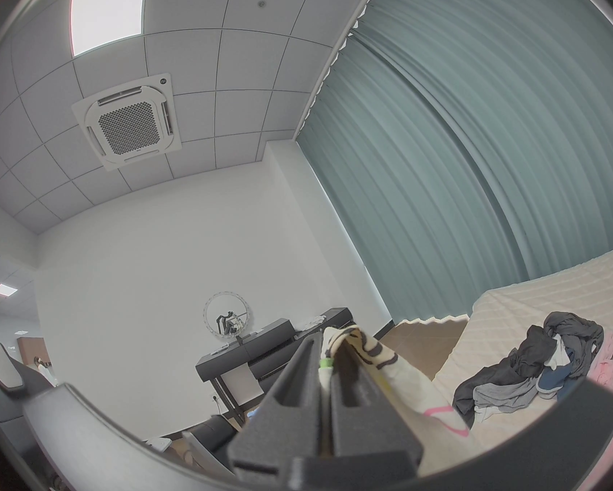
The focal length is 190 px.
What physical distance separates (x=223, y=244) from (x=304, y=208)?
106.5 cm

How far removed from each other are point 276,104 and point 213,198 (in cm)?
141.6

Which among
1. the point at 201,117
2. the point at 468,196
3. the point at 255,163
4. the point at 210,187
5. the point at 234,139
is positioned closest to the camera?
the point at 468,196

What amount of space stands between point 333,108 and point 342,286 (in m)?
2.01

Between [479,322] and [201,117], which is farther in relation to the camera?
[201,117]

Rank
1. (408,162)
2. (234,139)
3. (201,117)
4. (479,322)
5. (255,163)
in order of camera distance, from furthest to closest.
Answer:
(255,163)
(234,139)
(201,117)
(408,162)
(479,322)

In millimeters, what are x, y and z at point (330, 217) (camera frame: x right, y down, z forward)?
(302, -351, 2324)

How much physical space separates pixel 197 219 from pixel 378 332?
2581mm

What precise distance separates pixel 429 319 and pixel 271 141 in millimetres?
2977

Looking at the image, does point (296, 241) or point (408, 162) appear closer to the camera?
point (408, 162)

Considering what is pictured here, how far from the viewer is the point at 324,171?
2279mm

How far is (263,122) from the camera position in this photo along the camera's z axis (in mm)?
2048

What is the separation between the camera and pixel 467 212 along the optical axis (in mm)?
1044

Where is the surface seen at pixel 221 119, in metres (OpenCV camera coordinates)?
(-0.957, -1.368, 1.725)

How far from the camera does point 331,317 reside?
198.9 centimetres

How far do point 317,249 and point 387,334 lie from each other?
4.371 feet

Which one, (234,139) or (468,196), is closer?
(468,196)

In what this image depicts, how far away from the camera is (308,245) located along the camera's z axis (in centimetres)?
231.0

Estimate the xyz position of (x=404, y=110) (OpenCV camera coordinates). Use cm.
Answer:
(76.3, -106.1, 114.5)

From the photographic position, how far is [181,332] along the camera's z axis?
5.542 ft

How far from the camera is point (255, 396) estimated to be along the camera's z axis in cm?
169.5

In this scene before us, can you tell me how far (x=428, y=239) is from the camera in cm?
142.6

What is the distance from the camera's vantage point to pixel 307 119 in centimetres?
220.1
